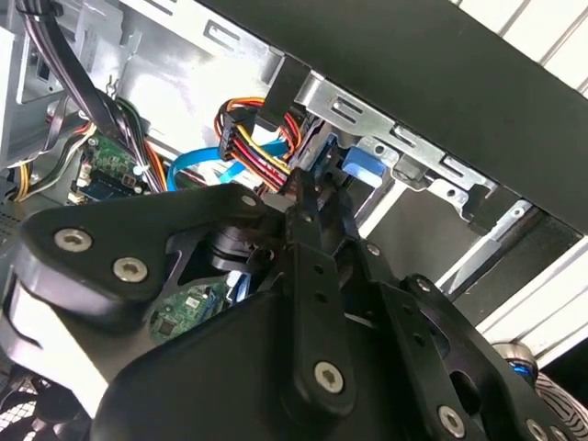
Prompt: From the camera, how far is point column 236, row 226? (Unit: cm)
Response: 10 centimetres

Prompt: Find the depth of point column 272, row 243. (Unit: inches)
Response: 4 inches

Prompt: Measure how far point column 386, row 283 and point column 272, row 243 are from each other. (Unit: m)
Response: 0.04 metres

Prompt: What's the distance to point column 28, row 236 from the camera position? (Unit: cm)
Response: 6 centimetres

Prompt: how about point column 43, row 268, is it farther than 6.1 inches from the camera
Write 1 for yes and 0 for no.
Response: 0

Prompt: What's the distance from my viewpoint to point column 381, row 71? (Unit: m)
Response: 0.11 metres

